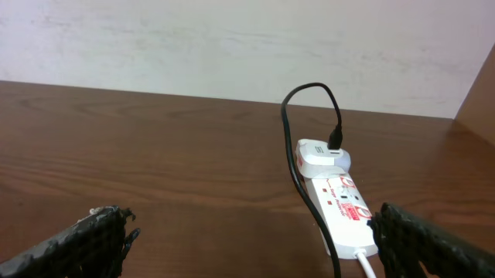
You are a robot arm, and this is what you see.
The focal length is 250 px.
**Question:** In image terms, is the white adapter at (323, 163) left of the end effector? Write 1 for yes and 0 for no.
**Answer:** 0

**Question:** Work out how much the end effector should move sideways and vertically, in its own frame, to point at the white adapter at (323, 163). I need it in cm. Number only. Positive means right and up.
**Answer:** (10.5, -10.2)

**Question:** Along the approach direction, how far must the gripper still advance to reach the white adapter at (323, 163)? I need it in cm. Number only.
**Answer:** 22.4

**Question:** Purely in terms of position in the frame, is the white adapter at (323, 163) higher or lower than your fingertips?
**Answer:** higher

